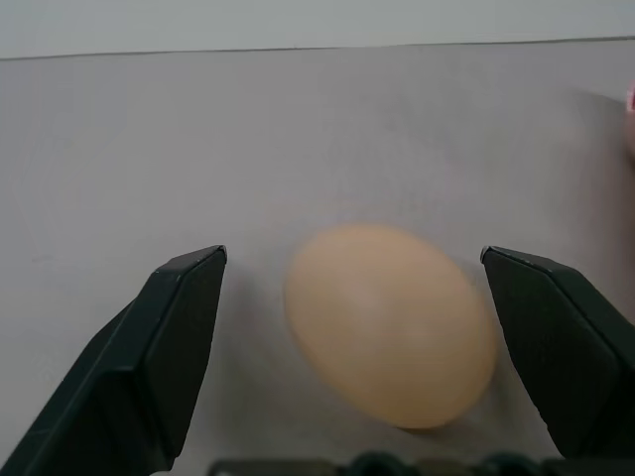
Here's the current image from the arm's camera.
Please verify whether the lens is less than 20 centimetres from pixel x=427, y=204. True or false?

true

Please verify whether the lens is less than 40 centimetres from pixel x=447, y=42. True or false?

true

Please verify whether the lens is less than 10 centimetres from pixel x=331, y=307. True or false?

true

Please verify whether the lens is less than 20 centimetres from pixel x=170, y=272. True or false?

true

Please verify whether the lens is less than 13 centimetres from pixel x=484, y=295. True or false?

true

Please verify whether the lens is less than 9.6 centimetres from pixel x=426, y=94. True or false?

false

